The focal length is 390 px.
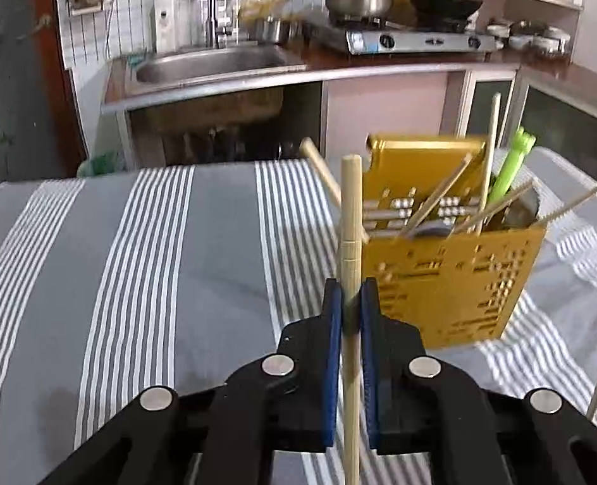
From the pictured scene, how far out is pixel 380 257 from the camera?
0.252 meters

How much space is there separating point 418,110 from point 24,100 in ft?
4.909

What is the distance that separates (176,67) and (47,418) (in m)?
1.068

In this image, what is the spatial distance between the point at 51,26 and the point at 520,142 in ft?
4.882

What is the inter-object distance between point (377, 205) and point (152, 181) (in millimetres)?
343

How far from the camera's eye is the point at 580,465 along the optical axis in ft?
0.163

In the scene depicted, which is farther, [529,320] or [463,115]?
[463,115]

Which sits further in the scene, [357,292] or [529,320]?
[529,320]

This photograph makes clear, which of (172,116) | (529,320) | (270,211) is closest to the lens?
(529,320)

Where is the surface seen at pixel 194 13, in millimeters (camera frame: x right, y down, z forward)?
(-400, -799, 1194)

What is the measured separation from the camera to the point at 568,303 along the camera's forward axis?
1.110 ft

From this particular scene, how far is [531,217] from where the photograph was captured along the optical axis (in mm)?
258

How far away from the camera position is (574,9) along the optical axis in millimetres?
1310

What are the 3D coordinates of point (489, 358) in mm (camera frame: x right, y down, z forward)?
(164, 108, 305)

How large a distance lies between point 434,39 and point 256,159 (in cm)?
81.0

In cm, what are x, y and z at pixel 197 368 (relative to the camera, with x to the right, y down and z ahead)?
(-8.5, 10.5, 30.7)

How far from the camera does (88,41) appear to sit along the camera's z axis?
1.133 meters

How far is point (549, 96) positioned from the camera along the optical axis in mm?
1202

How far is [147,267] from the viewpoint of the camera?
1.295 ft

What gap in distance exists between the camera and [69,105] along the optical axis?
1.242 metres

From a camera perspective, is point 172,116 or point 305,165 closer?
point 305,165

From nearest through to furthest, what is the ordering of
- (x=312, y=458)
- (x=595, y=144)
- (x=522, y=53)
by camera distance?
(x=312, y=458) < (x=595, y=144) < (x=522, y=53)

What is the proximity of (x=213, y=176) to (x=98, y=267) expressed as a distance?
21.2 cm
